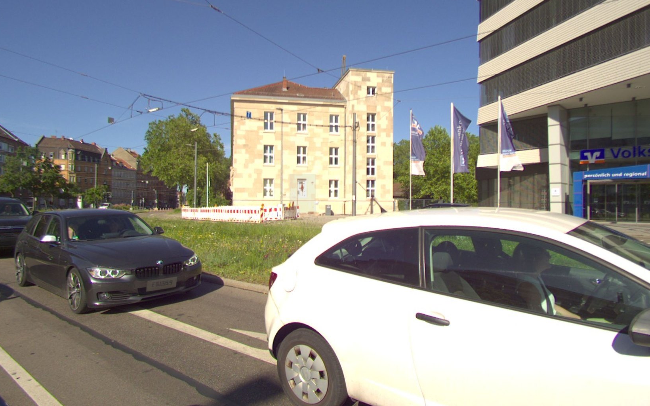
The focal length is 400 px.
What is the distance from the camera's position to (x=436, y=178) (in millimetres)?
66584

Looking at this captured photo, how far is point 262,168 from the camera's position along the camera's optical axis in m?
41.6

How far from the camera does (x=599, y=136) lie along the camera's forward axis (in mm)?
29647

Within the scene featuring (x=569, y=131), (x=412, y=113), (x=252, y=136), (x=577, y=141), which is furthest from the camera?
(x=252, y=136)

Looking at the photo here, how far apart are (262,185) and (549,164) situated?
26009 millimetres

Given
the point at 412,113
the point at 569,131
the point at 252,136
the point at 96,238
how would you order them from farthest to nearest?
the point at 252,136 > the point at 569,131 > the point at 412,113 > the point at 96,238

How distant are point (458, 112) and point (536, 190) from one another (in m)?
14.3

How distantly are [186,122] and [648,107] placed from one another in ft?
200

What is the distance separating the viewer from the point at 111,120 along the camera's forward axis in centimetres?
2035

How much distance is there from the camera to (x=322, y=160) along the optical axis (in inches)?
1701

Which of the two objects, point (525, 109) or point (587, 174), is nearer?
point (587, 174)

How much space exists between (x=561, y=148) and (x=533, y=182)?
15.7 feet

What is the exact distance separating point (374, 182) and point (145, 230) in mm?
37354

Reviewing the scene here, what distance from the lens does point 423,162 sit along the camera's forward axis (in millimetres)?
25167

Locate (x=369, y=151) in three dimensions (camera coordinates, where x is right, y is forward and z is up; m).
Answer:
(4.72, 43.06, 5.44)

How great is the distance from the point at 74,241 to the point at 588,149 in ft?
109

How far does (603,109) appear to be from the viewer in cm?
2959

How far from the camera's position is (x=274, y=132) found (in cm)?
4197

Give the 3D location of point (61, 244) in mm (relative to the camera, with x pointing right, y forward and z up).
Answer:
(-3949, 5681, -610)

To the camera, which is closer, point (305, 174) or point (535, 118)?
point (535, 118)

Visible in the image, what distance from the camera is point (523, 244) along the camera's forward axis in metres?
2.63

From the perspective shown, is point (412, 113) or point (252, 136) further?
point (252, 136)

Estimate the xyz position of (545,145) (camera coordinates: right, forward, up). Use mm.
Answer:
(17095, 31919, 4392)
